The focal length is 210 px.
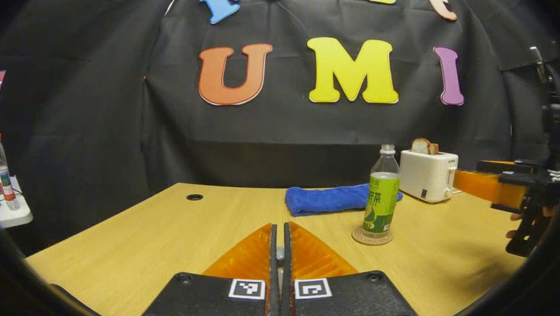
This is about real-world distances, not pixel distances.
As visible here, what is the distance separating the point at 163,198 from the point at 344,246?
1.768 ft

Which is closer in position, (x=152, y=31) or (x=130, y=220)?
(x=130, y=220)

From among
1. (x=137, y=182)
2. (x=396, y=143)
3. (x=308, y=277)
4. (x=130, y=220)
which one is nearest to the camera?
(x=308, y=277)

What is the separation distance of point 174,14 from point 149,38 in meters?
0.225

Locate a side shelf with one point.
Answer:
[10,214]

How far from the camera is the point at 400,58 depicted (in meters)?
0.590

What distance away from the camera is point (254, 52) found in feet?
2.339

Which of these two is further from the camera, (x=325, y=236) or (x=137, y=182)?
(x=137, y=182)

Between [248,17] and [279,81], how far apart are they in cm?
42.9

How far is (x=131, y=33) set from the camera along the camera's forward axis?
0.558m

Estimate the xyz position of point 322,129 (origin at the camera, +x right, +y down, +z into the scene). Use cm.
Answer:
(14.8, -10.9, 68.3)

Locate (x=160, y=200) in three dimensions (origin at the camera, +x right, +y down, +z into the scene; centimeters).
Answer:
(-36.8, 15.8, 53.6)

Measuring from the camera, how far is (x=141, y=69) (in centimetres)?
67.6

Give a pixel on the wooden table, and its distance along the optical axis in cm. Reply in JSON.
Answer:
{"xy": [158, 239], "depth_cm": 31.9}

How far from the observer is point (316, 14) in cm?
64.2

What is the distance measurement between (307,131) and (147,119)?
69.2 cm

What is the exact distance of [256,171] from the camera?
2.417 ft

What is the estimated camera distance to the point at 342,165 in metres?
0.692

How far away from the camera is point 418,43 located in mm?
558
